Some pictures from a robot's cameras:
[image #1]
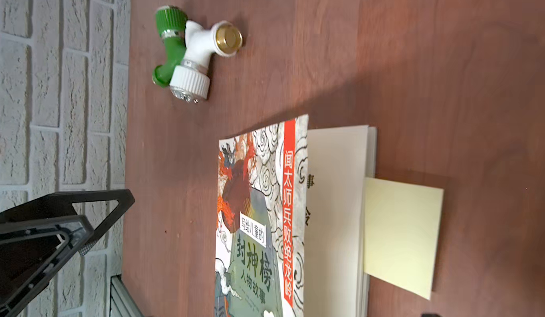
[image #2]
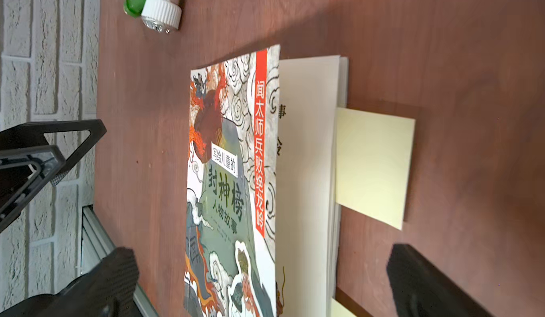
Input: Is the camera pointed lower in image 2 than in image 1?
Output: yes
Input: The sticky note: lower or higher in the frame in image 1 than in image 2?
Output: lower
